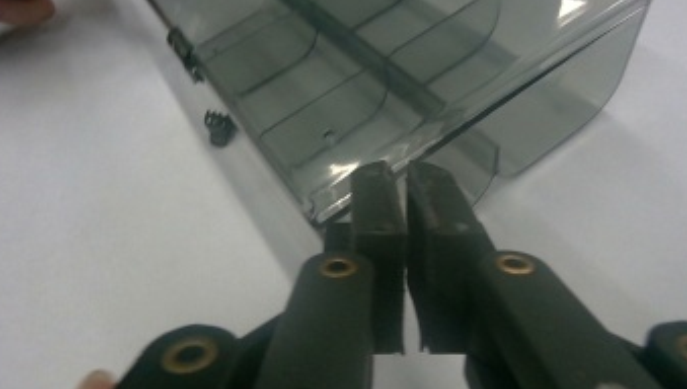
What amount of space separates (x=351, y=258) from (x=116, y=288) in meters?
0.13

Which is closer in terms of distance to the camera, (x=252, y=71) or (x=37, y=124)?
(x=252, y=71)

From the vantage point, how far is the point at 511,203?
0.494ft

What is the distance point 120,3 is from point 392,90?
0.713 feet

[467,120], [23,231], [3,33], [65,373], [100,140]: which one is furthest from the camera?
[3,33]

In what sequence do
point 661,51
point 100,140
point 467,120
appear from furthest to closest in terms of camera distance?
point 100,140 → point 661,51 → point 467,120

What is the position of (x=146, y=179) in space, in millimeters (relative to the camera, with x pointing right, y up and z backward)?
(-86, 7, -198)

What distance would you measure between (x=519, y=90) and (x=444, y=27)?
0.10 metres

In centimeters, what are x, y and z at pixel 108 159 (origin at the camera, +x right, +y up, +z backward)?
(-11.0, 1.7, -21.1)

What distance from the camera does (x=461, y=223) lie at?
77 millimetres

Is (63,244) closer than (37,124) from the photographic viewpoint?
Yes

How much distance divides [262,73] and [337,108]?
1.89 inches

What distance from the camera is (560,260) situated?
136 mm

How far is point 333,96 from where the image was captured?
0.641 ft

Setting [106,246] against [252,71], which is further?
[252,71]

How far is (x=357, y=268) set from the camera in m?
0.07

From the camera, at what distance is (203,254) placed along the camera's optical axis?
0.17 m

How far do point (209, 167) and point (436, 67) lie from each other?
10.8cm

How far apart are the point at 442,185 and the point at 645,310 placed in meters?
0.08

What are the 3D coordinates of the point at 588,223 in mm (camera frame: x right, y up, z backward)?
(81, -10, -140)

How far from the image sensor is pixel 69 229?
0.625ft

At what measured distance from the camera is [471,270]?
73 millimetres

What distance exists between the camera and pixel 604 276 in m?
0.13
